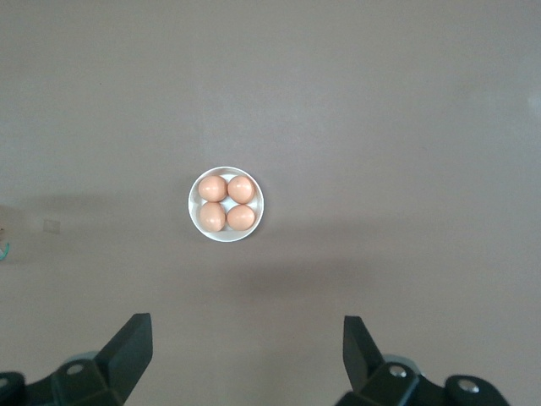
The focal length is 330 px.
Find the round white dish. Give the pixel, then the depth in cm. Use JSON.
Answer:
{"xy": [225, 205], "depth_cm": 54.0}

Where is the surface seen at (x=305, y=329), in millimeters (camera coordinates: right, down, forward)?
(59, 223, 582)

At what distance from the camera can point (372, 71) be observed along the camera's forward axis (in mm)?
532

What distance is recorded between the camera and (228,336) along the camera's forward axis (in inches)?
23.06

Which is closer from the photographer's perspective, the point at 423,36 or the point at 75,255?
the point at 423,36

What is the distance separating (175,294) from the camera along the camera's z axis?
58.0 cm

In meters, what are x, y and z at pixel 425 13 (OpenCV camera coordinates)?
(0.246, -0.306, 0.521)

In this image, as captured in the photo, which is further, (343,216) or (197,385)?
(197,385)

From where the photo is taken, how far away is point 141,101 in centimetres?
54.4

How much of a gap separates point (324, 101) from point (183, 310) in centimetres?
43.7

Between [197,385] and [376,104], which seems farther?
[197,385]

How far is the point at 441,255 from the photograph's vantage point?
563 mm

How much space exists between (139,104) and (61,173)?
0.599 feet

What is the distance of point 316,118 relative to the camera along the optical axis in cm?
54.2

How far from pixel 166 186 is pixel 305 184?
0.781 ft

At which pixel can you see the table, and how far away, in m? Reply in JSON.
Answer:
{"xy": [423, 101], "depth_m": 0.536}

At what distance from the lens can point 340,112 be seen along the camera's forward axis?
541 millimetres

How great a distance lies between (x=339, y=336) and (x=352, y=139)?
1.131 ft

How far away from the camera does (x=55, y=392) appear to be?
97mm
